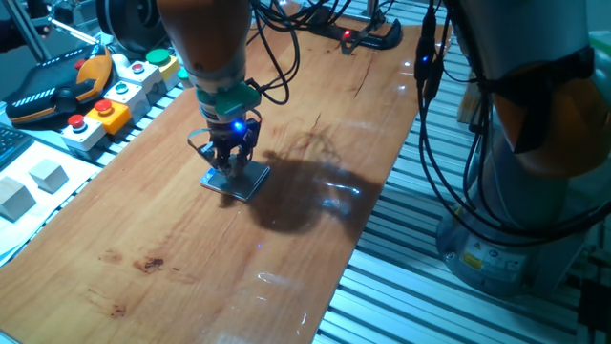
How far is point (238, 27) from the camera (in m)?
0.656
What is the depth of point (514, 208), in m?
0.663
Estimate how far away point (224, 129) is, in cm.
81.6
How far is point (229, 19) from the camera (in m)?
0.632
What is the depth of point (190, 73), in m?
0.712
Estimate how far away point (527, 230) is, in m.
0.666
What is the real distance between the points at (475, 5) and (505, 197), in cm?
31.6
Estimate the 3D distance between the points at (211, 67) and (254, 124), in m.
0.232
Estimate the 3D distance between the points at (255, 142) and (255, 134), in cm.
2.4
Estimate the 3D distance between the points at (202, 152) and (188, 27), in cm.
29.0
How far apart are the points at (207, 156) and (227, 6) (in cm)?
32.1
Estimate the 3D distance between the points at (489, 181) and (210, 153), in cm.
51.0
